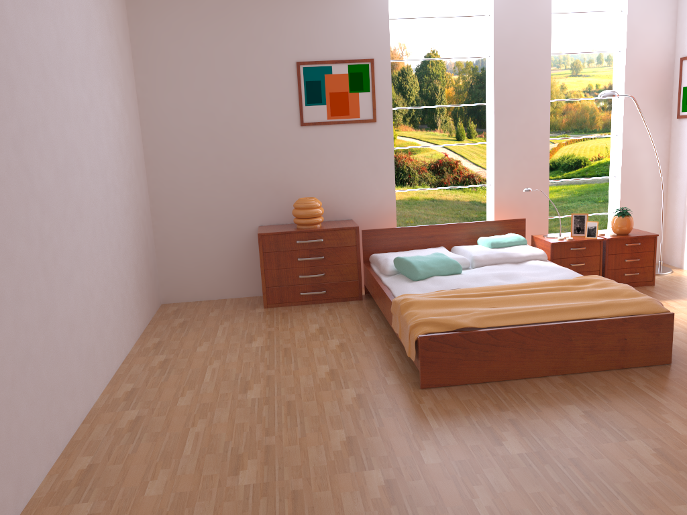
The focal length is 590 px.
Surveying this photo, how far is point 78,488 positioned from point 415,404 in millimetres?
1564

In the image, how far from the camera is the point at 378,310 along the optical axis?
15.2ft

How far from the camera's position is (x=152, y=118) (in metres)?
4.85

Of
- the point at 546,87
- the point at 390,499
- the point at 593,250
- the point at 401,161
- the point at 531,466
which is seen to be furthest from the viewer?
the point at 401,161

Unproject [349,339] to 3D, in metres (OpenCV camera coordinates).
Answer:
(0.04, 0.55, 4.00)

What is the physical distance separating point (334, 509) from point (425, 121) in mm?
5719

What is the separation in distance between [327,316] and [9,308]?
8.28 ft

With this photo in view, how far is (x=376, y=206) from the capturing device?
205 inches

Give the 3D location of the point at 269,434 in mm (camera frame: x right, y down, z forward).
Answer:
(-346, 824, 2774)

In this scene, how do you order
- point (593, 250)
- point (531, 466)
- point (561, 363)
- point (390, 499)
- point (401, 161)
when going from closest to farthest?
point (390, 499) → point (531, 466) → point (561, 363) → point (593, 250) → point (401, 161)

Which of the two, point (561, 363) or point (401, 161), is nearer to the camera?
point (561, 363)

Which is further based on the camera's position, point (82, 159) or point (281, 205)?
point (281, 205)

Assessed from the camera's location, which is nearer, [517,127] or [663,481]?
[663,481]

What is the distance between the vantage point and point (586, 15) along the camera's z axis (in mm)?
6837

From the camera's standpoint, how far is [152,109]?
190 inches

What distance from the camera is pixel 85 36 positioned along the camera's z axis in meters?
3.55

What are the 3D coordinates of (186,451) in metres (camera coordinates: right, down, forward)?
(-0.70, 0.87, 2.66)

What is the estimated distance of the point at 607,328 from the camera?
322 centimetres

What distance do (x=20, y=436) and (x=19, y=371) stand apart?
0.81 ft

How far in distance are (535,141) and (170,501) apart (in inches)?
168

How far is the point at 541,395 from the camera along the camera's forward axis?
3020 mm

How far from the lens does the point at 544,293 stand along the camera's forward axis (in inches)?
142

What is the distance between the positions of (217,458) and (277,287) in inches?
91.5
